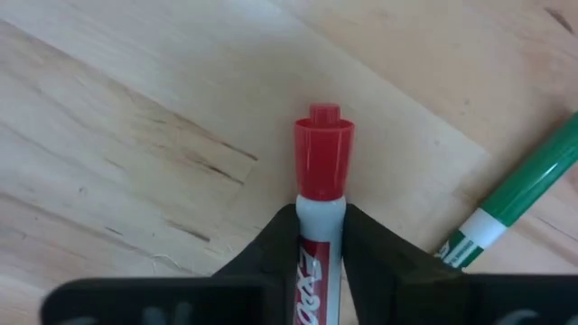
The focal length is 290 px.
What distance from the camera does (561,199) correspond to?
3.87 inches

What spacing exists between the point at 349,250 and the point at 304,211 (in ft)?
0.061

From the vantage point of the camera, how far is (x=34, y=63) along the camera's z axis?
2.84 inches

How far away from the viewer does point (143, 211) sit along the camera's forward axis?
0.290 feet

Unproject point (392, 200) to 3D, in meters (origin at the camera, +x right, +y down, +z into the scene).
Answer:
(0.033, 0.012, 0.093)

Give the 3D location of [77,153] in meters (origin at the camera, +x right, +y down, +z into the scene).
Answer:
(-0.059, -0.003, 0.081)

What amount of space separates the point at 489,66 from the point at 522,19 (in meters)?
0.013

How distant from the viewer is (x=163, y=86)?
7.6 centimetres

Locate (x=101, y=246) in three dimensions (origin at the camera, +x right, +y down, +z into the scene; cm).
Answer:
(-5.9, 2.6, 9.1)

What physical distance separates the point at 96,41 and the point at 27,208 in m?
0.054

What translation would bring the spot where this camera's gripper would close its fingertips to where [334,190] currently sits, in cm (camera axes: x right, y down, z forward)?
(0.2, -1.1, -2.9)

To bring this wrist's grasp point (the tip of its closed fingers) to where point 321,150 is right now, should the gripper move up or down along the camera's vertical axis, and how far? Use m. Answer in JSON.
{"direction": "up", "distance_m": 0.022}

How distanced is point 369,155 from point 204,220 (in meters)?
0.054

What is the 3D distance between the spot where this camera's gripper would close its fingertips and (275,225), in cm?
2.8

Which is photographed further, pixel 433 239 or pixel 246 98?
pixel 433 239

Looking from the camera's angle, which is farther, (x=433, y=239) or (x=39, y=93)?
(x=433, y=239)

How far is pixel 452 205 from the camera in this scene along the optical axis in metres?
0.096

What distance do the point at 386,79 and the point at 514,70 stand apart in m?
0.037

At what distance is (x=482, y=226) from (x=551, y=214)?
0.029 m

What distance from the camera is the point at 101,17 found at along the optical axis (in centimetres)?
7.0

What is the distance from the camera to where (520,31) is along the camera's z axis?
0.256 ft

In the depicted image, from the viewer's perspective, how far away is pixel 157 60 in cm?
7.4

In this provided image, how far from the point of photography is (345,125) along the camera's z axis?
7.7cm

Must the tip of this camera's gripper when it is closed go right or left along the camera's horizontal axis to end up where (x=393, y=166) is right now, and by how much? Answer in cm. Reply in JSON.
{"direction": "right", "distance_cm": 2.1}
